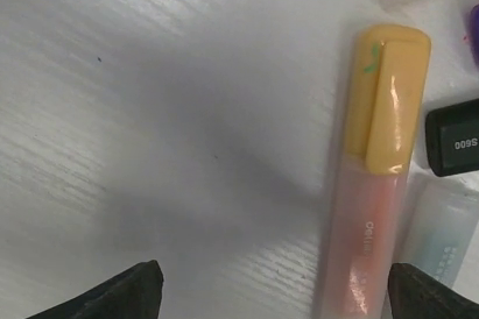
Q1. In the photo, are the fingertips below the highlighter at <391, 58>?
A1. yes

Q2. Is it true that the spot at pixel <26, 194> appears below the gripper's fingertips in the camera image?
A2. no

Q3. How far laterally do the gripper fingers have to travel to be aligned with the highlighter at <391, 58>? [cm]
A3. 3.5cm to the right

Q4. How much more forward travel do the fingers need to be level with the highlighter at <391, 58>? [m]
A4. 0.041m

